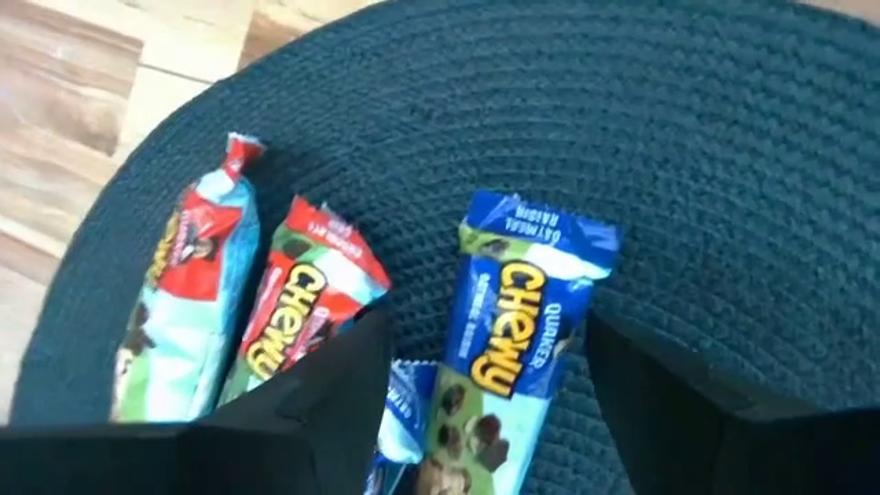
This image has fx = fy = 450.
Q1. If the photo were cut along a vertical line running between the red Chewy bar @ <296, 323> and the blue Chewy bar @ <516, 330>, which piece would hold the blue Chewy bar @ <516, 330>, the left or right one?
A1. right

Q2. Which way, right or left, should you tell someone standing behind the camera and facing the same way to turn so the red-and-pale-blue bar @ <186, 294> is straight ahead?
A2. left

Q3. Interpolating halfway from the red-and-pale-blue bar @ <186, 294> toward the blue Chewy bar @ <516, 330>, is the new point to the left or right of where you started?
A3. right

Q4. With 12 o'clock as straight ahead, which is closer to the direction of the red Chewy bar @ <296, 323> for a viewer in front of the camera looking back at it: 9 o'clock or 3 o'clock?
A4. 3 o'clock

